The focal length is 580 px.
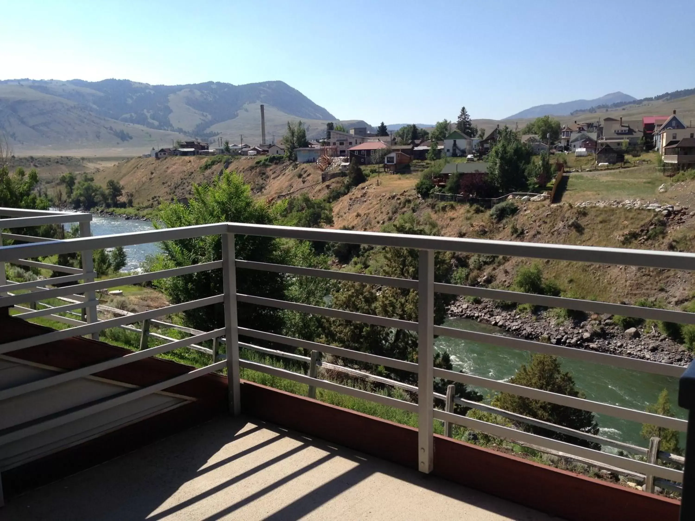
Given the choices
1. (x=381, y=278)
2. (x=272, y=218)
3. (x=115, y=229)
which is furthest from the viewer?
(x=115, y=229)

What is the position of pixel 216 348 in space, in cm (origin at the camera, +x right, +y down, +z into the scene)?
(-112, 75, 500)

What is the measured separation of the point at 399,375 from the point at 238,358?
52.6 ft

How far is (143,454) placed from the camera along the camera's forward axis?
2.87m

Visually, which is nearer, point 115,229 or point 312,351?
point 312,351

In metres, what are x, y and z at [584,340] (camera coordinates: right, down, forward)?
(11.43, 3.86, 28.22)

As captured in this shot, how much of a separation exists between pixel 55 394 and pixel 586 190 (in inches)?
1841

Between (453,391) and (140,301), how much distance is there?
16.3m

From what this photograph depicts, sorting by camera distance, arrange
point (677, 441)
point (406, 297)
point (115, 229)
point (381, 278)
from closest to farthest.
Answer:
point (381, 278) < point (677, 441) < point (406, 297) < point (115, 229)

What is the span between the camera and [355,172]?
6284 cm

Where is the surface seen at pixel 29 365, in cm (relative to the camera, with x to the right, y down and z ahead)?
(-134, 44, 245)

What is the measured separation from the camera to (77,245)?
244 centimetres

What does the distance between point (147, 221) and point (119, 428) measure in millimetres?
71936

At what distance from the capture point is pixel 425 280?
8.11 ft

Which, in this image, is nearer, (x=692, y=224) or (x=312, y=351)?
(x=312, y=351)

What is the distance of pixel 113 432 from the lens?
2811 millimetres

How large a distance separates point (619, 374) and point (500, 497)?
2180cm

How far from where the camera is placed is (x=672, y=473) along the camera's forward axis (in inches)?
75.0

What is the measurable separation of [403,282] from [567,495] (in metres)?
1.05

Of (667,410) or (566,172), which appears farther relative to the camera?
(566,172)

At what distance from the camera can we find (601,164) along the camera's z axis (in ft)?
191

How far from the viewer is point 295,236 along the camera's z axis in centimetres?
293

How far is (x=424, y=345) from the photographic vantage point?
2.51 metres
